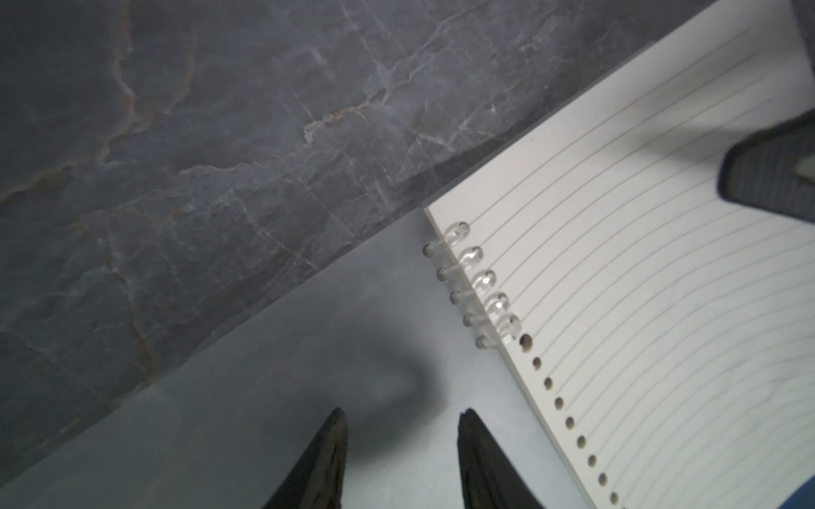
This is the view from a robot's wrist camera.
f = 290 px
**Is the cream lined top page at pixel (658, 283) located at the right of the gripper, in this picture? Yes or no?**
yes

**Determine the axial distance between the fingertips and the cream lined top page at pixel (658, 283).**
1.4 inches

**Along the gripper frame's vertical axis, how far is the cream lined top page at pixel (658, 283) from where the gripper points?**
1.1 inches up

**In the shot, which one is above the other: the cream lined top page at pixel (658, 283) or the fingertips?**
the cream lined top page at pixel (658, 283)

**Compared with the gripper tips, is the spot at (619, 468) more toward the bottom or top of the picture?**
bottom

